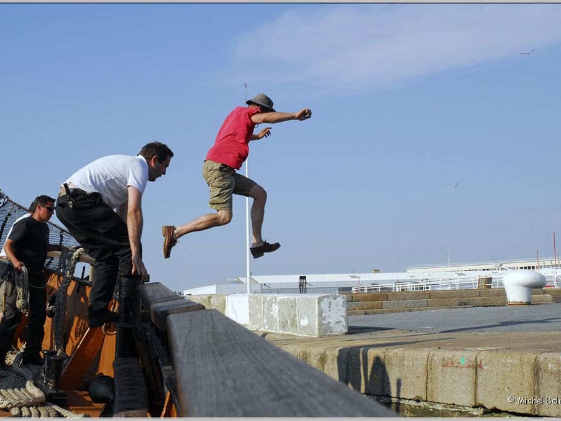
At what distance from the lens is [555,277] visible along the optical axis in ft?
73.9

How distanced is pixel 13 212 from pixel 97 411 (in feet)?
25.1

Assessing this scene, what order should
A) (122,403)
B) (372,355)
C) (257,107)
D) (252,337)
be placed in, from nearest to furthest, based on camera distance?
(252,337)
(122,403)
(372,355)
(257,107)

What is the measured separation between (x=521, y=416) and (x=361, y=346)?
145cm

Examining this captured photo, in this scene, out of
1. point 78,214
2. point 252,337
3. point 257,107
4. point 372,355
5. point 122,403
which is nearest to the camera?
point 252,337

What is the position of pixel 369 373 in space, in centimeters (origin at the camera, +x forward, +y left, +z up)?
(432, -61, -111)

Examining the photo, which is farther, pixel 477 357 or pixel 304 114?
pixel 304 114

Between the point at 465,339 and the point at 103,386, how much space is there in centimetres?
280

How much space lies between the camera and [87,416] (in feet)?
17.9

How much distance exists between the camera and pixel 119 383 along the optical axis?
3.54m

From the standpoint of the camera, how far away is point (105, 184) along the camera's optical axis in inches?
216

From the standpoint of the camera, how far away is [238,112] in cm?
645

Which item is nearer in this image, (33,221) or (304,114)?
(304,114)

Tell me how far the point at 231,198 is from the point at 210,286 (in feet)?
163

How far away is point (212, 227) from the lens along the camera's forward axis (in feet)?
21.3

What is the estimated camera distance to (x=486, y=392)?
3462 millimetres

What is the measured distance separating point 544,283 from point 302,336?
369 inches

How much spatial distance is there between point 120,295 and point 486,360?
2.90m

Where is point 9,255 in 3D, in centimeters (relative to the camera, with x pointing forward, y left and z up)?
(703, 302, -51)

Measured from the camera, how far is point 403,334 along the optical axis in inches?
239

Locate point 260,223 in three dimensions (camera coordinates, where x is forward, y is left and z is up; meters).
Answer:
(6.66, 0.21, -0.14)

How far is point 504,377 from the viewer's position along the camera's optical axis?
3391 millimetres
